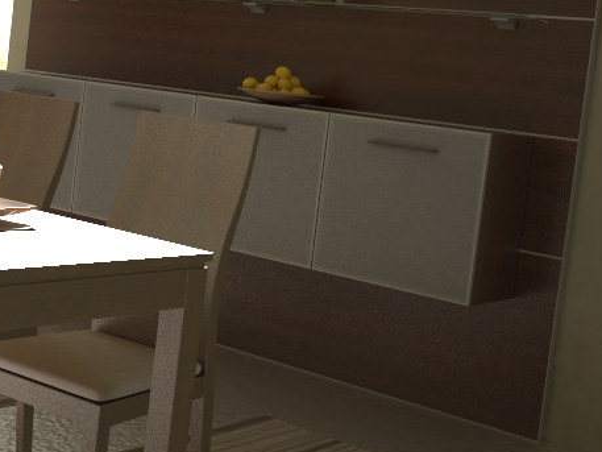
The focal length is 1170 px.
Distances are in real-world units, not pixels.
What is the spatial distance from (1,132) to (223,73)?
186cm

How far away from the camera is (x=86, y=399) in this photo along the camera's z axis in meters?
2.39

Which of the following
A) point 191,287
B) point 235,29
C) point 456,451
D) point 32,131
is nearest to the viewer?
point 191,287

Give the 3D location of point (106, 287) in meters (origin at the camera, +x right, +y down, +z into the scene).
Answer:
(-0.34, 0.11, 2.01)

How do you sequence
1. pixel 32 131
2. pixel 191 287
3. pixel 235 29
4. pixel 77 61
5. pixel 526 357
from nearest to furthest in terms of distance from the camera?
pixel 191 287 < pixel 32 131 < pixel 526 357 < pixel 235 29 < pixel 77 61

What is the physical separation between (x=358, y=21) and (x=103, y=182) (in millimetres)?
1248

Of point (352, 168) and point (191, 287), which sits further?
point (352, 168)

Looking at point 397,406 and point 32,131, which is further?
point 397,406

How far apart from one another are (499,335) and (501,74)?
0.92 m

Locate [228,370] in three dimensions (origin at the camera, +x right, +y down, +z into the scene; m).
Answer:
(-0.28, 0.56, 4.55)

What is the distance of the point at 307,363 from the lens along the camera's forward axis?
4.70m

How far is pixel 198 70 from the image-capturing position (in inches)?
195

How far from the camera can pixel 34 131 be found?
3076mm

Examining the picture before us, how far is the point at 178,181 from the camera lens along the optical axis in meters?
2.79

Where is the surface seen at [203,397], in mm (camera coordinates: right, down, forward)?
(-226, 393, 2714)

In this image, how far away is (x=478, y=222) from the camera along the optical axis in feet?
12.8

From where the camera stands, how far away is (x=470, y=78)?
4269 millimetres

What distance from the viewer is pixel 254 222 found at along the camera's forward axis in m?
4.40

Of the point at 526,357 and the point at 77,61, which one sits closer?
the point at 526,357

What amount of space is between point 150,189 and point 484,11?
186cm

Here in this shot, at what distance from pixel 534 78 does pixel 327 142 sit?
2.44 feet

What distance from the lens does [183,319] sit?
2.20 metres

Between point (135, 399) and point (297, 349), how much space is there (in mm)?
2291
